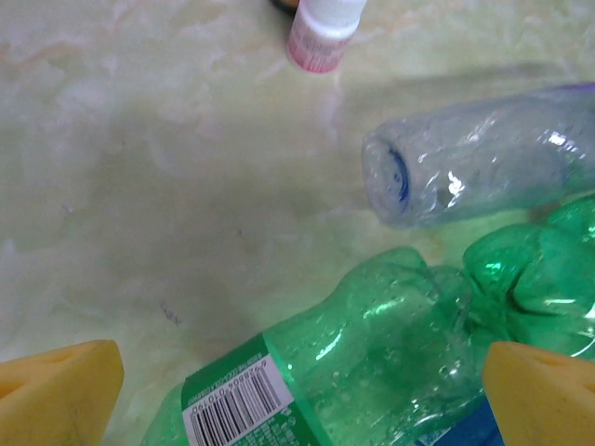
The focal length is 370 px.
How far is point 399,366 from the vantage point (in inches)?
4.38

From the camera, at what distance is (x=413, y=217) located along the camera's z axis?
14.7 centimetres

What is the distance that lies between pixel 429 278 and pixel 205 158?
11.0 cm

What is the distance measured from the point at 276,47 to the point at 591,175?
0.526 feet

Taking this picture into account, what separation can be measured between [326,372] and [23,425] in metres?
0.073

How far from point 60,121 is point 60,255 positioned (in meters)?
0.059

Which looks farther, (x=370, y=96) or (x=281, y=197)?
(x=370, y=96)

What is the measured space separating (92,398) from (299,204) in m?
0.115

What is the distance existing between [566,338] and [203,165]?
165 mm

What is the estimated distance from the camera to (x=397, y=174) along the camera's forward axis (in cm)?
14.7

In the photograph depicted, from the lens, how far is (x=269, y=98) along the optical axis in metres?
0.182

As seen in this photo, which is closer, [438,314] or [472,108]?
[438,314]

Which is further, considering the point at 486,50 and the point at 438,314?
the point at 486,50

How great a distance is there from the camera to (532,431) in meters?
0.074

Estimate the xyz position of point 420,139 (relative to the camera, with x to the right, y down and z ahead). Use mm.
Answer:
(47, -32, 140)

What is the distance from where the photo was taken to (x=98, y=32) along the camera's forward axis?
16.9 cm

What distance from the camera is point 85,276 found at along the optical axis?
14.8cm

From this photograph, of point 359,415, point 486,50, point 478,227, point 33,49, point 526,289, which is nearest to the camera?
point 359,415

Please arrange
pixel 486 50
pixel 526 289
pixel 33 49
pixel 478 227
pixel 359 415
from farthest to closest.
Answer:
pixel 486 50
pixel 478 227
pixel 33 49
pixel 526 289
pixel 359 415

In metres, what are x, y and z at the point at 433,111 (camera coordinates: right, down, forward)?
(0.056, -0.046, 0.150)

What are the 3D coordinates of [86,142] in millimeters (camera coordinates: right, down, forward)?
(-92, -35, 158)

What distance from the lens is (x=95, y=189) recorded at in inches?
6.13

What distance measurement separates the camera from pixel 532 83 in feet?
0.735
